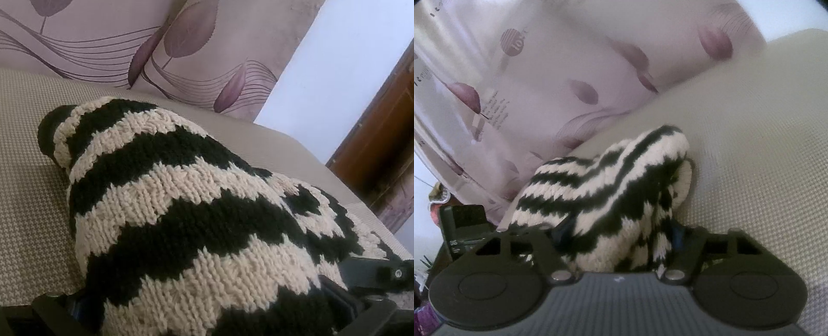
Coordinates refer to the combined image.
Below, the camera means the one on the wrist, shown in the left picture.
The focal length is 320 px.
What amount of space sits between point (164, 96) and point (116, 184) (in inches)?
12.23

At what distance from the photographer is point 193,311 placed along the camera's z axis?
83 mm

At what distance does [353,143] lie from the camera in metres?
0.88

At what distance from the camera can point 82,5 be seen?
27.9 centimetres

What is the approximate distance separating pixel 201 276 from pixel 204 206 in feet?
0.07

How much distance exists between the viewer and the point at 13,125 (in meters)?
0.20

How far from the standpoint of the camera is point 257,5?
367mm

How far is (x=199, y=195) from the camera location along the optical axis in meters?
0.10

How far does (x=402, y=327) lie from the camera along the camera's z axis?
0.07m

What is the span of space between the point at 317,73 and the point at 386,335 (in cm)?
58.3

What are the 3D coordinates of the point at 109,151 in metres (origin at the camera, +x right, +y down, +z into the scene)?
(-0.037, -0.007, 0.118)

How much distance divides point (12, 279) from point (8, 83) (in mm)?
204

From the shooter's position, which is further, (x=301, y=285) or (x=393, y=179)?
(x=393, y=179)

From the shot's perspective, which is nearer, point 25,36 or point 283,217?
point 283,217

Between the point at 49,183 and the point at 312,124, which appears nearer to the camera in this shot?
the point at 49,183

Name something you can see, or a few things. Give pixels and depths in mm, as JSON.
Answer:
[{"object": "striped knit garment", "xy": [184, 226], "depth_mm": 96}]

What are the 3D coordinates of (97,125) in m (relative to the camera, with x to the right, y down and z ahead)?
(-0.046, -0.019, 0.130)

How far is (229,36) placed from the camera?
38.0cm
